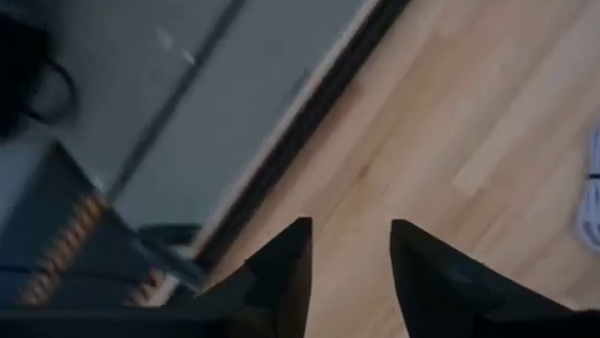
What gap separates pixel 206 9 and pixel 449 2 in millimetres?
1505

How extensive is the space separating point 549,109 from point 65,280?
2.05 meters

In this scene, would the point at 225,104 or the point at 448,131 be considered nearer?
the point at 448,131

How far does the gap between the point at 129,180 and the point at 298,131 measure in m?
1.52

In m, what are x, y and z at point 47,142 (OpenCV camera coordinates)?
(-1.302, -0.136, 1.994)

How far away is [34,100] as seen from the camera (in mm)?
2051

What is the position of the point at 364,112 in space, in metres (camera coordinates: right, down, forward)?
(0.063, -0.054, 0.354)

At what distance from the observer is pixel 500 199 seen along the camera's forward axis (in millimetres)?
292

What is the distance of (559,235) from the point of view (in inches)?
10.67

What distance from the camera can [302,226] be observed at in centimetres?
9.8

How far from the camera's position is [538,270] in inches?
10.78

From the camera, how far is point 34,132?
205.6 cm

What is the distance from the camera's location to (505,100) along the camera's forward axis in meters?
0.30

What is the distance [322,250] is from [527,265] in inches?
6.89

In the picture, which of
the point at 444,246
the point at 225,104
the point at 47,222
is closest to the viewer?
the point at 444,246

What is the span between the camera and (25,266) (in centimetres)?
193.9

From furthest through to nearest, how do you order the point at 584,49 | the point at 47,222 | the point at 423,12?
1. the point at 47,222
2. the point at 423,12
3. the point at 584,49

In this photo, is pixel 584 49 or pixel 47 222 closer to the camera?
pixel 584 49

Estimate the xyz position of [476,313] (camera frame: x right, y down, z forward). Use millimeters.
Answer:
(29, 24, 58)

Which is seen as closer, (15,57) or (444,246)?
(444,246)

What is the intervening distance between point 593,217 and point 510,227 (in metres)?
0.06

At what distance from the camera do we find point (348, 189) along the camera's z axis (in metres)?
0.35

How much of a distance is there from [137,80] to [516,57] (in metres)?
1.75
